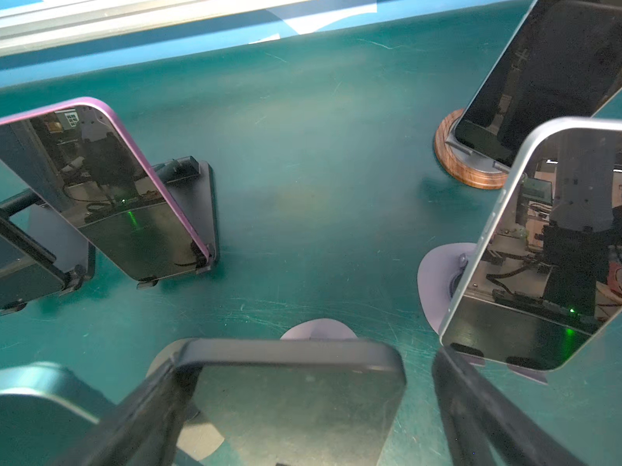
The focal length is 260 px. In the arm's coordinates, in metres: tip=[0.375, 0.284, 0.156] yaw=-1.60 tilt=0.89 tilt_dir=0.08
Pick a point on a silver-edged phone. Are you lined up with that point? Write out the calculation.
Silver-edged phone: at (561, 242)
Going straight down, the gripper lands at: (303, 364)
Gap right in the picture ≈ 0.121 m
Gap up in the picture ≈ 0.047 m
Picture right, in the arm's axes = (cos(yaw), sin(yaw)) = (cos(-1.60), sin(-1.60)) = (-0.029, -1.000)
Picture up, in the arm's axes = (-sin(yaw), cos(yaw)) = (1.000, -0.029)
Move = gap right × picture right + gap up × picture up = 0.121 × (-0.029, -1.000) + 0.047 × (1.000, -0.029) = (0.043, -0.122) m
Target = tip + move = (0.375, 0.284) + (0.043, -0.122) = (0.418, 0.162) m
Distance to move = √(0.043² + (-0.122)²) = 0.129 m
Lined up (within 0.02 m)? 0.129 ≥ 0.02, so no
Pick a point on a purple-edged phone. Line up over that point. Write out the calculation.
Purple-edged phone: at (93, 189)
Going straight down, the gripper lands at: (303, 364)
Gap right in the picture ≈ -0.149 m
Gap up in the picture ≈ 0.096 m
Picture right, in the arm's axes = (cos(yaw), sin(yaw)) = (cos(-1.60), sin(-1.60)) = (-0.029, -1.000)
Picture up, in the arm's axes = (-sin(yaw), cos(yaw)) = (1.000, -0.029)
Move = gap right × picture right + gap up × picture up = -0.149 × (-0.029, -1.000) + 0.096 × (1.000, -0.029) = (0.100, 0.146) m
Target = tip + move = (0.375, 0.284) + (0.100, 0.146) = (0.475, 0.430) m
Distance to move = √(0.100² + 0.146²) = 0.177 m
Lined up before the move (within 0.02 m)? 0.177 ≥ 0.02, so no
